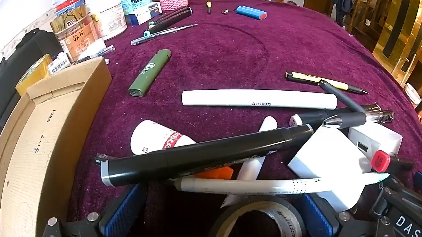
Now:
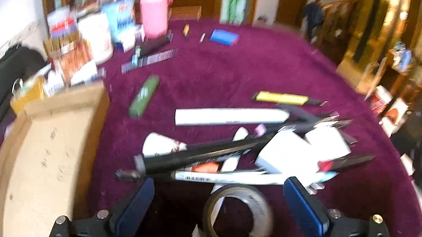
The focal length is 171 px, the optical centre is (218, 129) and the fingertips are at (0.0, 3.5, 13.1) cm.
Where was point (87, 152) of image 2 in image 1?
[73, 137]
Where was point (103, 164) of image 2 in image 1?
[93, 150]
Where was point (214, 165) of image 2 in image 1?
[228, 168]
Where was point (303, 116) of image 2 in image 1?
[350, 104]
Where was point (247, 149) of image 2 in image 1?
[274, 150]
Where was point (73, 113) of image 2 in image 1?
[72, 94]
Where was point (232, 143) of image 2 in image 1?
[259, 136]
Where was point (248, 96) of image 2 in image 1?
[279, 75]
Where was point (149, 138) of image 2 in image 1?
[140, 128]
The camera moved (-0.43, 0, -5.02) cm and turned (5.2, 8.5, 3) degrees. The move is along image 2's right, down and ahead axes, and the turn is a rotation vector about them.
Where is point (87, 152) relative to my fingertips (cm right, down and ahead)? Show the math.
Same point in image 1: (73, 137)
Lens distortion: too large to triangulate
Depth ≈ 13.7 cm
Right of the camera ≈ -13.6 cm
Down from the camera ≈ 2.4 cm
Offset = (right, down, depth) − fingertips = (-13.6, 2.4, 13.7) − (0.0, 3.5, 13.1) = (-13.6, -1.1, 0.6) cm
Between the fingers? no
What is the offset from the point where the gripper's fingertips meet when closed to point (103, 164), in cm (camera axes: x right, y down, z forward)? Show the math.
Same point in image 1: (93, 150)
Lens distortion: too large to triangulate
Depth ≈ 15.3 cm
Right of the camera ≈ -12.7 cm
Down from the camera ≈ 3.9 cm
Offset = (right, down, depth) − fingertips = (-12.7, 3.9, 15.3) − (0.0, 3.5, 13.1) = (-12.7, 0.4, 2.2) cm
Between the fingers? no
